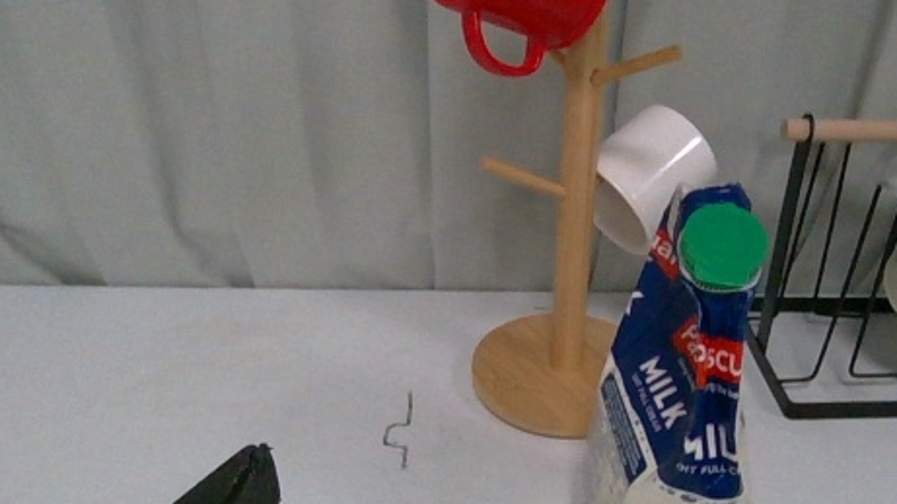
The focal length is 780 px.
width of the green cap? 31 mm
